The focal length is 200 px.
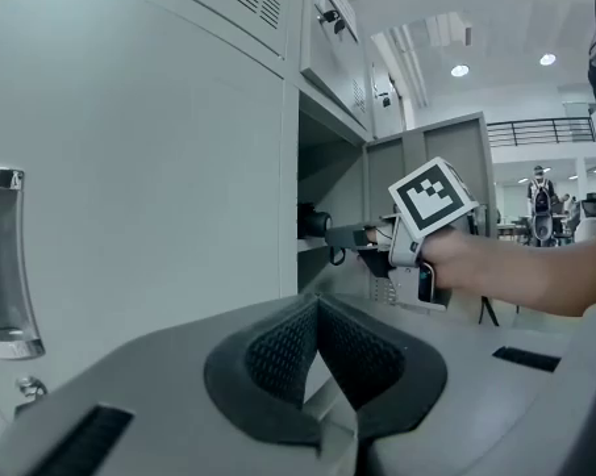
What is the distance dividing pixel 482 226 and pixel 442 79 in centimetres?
643.5

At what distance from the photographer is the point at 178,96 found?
116mm

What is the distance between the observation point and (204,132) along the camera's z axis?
0.14 m

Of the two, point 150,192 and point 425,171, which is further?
point 425,171

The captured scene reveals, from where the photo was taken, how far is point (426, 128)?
28.9cm

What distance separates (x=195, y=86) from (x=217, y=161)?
0.07 metres

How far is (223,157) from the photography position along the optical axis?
0.507 feet

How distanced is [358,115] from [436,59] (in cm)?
567.2

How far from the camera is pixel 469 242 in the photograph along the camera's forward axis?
174 millimetres

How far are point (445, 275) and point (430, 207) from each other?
0.09 m

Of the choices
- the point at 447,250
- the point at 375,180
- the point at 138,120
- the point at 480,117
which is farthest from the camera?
the point at 375,180

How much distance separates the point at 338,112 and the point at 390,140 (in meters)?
0.14

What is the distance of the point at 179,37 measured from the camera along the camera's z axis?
0.329 ft

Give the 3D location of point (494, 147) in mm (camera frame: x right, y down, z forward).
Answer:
(5499, -2309, 3658)

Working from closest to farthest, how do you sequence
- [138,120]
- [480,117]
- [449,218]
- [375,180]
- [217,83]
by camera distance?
[138,120] → [217,83] → [449,218] → [480,117] → [375,180]

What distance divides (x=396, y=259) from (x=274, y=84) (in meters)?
0.24

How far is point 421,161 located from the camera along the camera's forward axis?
1.023ft

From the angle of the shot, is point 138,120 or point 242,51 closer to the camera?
point 138,120

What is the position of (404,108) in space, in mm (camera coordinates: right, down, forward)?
(3206, -3836, 4651)

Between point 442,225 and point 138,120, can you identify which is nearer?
point 138,120

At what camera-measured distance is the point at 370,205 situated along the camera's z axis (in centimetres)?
42.5

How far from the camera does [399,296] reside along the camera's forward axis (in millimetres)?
223

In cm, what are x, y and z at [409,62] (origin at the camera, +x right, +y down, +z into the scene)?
(271.2, -422.2, 322.0)
